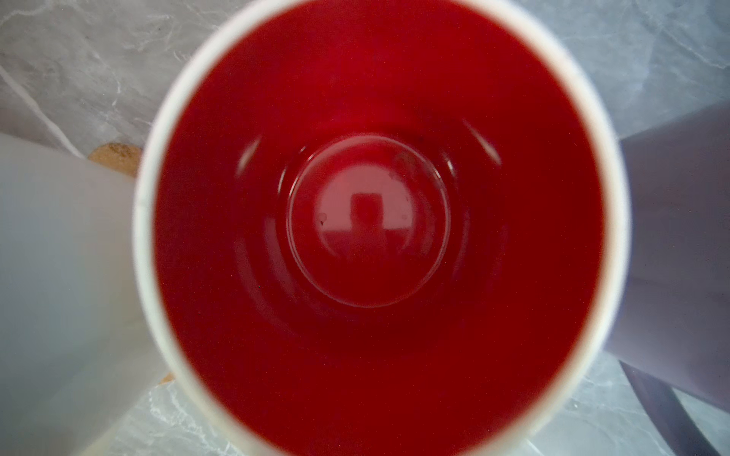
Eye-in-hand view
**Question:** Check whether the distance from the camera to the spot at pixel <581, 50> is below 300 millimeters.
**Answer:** yes

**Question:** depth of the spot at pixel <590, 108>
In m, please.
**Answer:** about 0.041 meters

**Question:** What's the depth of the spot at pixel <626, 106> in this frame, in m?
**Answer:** about 0.144 meters

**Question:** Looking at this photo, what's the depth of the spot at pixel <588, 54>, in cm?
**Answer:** about 14.5 centimeters

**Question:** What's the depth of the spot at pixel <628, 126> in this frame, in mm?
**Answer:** about 144 millimeters

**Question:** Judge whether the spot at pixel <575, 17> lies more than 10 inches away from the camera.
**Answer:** no

